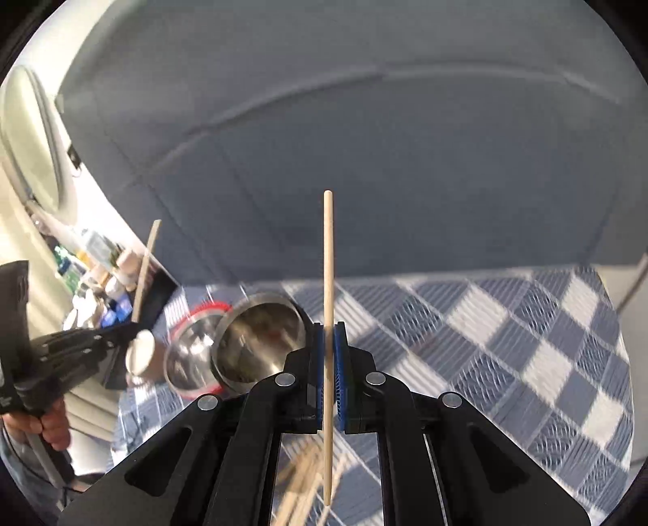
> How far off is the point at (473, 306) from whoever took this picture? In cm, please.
32.6cm or so.
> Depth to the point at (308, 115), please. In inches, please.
Estimated at 8.9in.
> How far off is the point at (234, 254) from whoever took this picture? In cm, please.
I'd say 44.2cm.
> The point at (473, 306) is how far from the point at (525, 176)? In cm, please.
That's roughly 20.6cm.
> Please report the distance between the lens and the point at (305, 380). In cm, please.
About 8.0cm.
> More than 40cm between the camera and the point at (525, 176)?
No.
